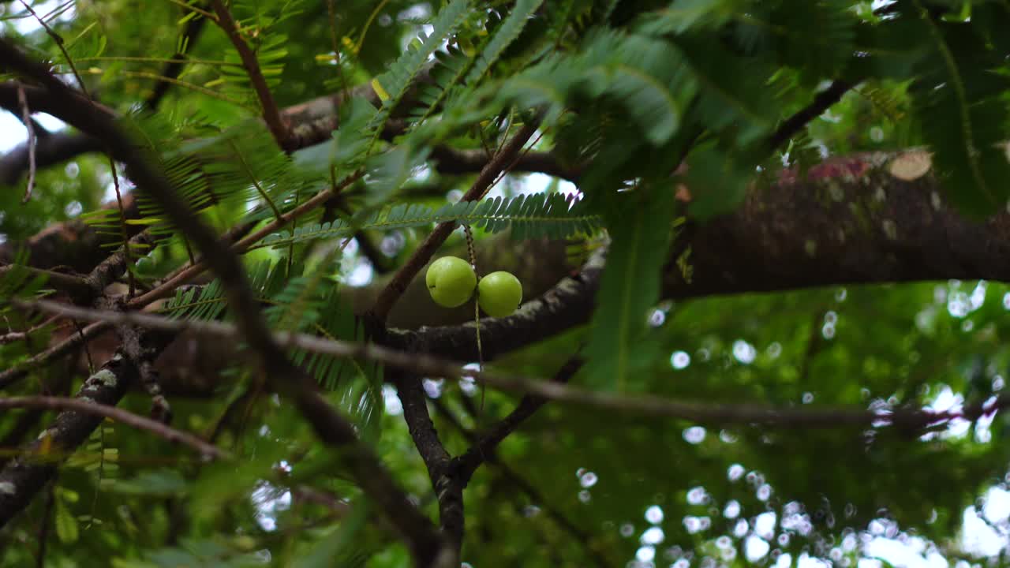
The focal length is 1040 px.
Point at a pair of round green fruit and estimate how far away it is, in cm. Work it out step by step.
Position in the image: (464, 282)
Opposite edges: (425, 275), (521, 299)
Apparent size = √((521 - 425)² + (299 - 275)²) = 99 px
Physical size ≈ 5.2 cm
Depth = focal length · physical size / apparent size = 1040 · 5.2 / 99 = 54.6 cm
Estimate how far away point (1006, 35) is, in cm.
40.0
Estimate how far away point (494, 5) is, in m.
0.458
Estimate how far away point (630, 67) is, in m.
0.336
